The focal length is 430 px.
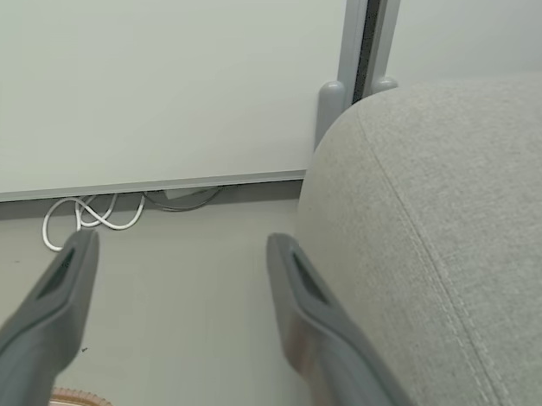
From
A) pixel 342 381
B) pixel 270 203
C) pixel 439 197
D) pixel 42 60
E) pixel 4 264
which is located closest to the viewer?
pixel 342 381

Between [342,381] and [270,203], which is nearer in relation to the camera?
[342,381]

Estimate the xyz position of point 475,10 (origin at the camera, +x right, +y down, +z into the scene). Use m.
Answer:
(0.284, -0.272, 0.666)

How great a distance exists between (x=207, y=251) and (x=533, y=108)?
50.8 cm

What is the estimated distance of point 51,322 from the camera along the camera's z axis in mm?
70

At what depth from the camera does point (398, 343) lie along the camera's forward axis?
0.245m

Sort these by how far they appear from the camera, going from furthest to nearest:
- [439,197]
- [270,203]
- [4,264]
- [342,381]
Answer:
[270,203], [4,264], [439,197], [342,381]

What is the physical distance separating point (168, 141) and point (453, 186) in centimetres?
51.8

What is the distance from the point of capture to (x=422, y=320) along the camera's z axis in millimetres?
238

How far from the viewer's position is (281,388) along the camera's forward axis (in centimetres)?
53.8

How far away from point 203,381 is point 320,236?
28.4cm

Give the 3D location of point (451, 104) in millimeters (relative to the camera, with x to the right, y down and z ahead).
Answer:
(142, -78, 375)

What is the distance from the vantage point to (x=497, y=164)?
0.978 ft

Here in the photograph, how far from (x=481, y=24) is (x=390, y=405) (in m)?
0.732

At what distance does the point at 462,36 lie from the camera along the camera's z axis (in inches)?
27.03

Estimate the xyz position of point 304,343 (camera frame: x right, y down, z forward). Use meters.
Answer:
(0.006, 0.026, 0.081)

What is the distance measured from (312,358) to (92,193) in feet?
2.469

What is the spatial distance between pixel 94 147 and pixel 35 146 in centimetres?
10.4

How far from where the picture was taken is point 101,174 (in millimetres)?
726

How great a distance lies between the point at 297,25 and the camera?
0.636 metres

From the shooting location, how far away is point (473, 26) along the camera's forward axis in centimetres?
67.9

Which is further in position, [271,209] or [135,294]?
[271,209]

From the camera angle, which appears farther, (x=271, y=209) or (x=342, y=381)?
(x=271, y=209)
